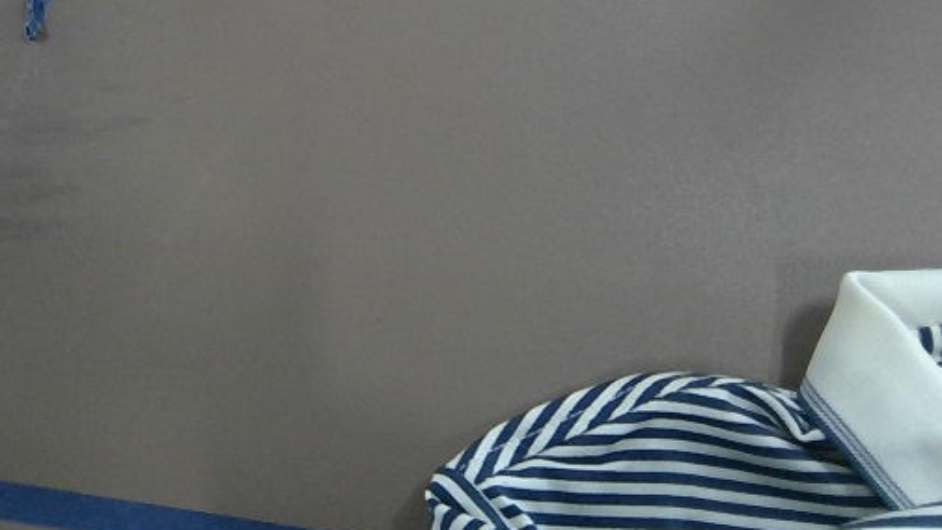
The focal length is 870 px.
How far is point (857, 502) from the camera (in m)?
0.243
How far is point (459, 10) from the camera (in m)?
0.310
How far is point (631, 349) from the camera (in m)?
0.261
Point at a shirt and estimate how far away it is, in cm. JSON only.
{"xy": [676, 491], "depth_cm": 24.1}
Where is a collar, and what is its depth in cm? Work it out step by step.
Position in the image: (875, 390)
Opposite edges: (873, 273), (873, 488)
Apparent span = 488 - 273 = 215 px
Physical span ≈ 6.3 cm
Distance from the camera = focal length × physical span / apparent span = 870 × 6.3 / 215 = 25.5 cm
